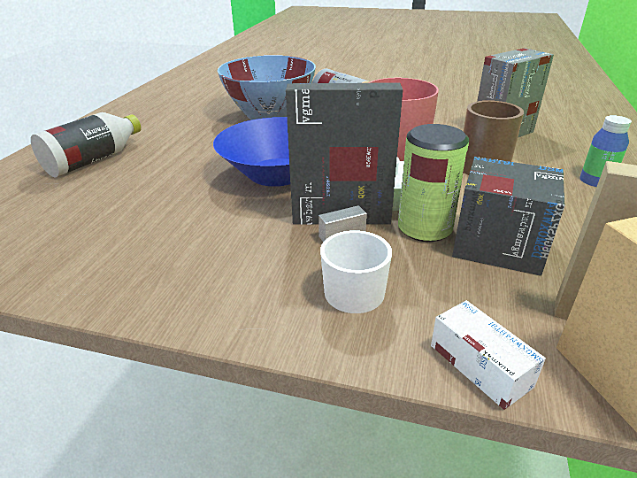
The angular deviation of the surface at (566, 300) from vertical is 0 degrees.
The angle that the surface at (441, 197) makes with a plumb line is 0 degrees.
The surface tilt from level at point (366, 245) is 86 degrees.
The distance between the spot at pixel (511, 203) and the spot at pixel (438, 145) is 3.7 inches.
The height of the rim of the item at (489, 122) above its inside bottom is 3.3 inches.
